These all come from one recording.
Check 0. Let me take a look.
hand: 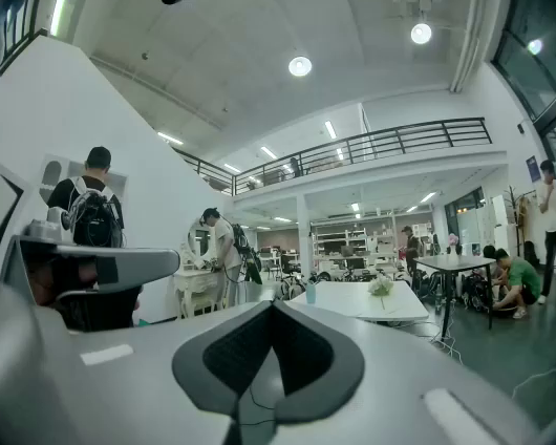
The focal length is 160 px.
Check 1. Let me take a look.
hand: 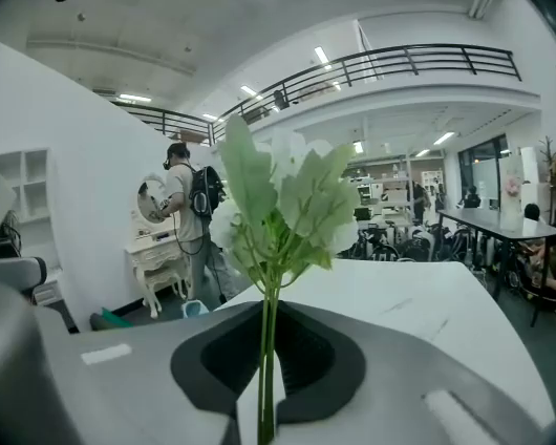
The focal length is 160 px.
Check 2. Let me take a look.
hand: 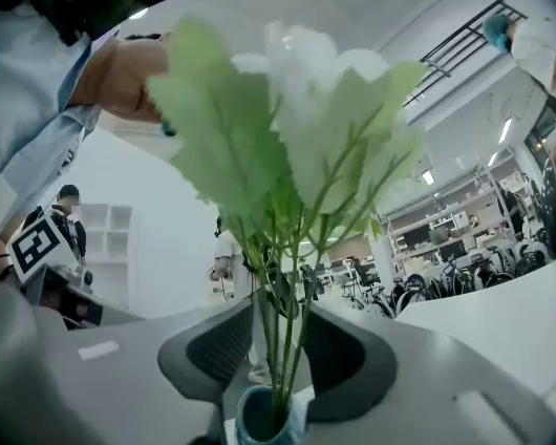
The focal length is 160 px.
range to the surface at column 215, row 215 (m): 2.18
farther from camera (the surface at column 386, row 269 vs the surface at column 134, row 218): surface at column 386, row 269
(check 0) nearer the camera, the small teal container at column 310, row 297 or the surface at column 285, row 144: small teal container at column 310, row 297
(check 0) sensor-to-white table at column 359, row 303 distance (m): 0.72
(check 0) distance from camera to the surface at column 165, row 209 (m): 1.93
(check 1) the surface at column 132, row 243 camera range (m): 1.40
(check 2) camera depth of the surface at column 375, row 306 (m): 1.39
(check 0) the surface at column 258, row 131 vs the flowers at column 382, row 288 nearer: flowers at column 382, row 288
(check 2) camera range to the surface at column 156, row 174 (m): 1.91
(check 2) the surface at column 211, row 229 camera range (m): 2.06
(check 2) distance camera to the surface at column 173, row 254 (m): 1.66
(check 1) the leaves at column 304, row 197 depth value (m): 0.08
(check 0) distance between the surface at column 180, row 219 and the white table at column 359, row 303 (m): 2.38
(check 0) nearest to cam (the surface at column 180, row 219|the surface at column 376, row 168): surface at column 180, row 219
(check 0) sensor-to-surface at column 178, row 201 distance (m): 2.12
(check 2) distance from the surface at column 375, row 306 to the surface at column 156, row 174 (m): 3.20
